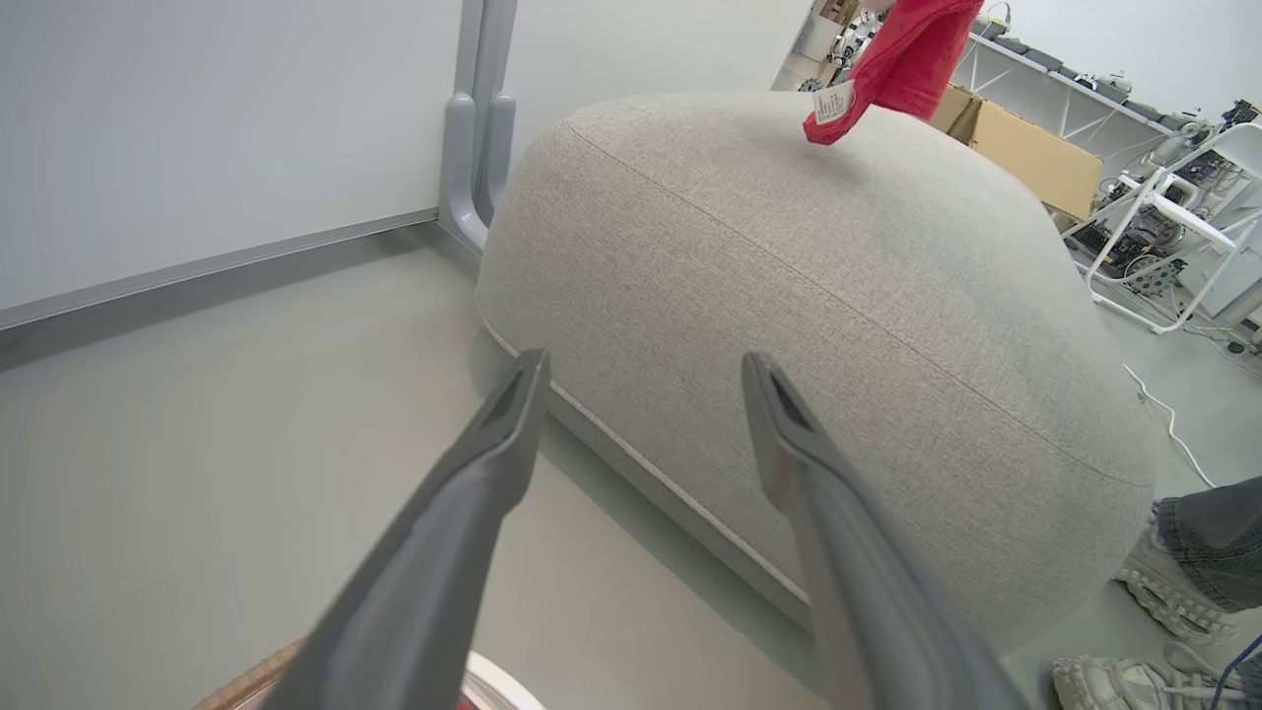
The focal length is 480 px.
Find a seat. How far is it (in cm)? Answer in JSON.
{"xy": [838, 297], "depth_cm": 32.4}
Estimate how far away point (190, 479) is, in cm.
39.7
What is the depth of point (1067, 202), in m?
1.509
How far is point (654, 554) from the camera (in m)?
0.502
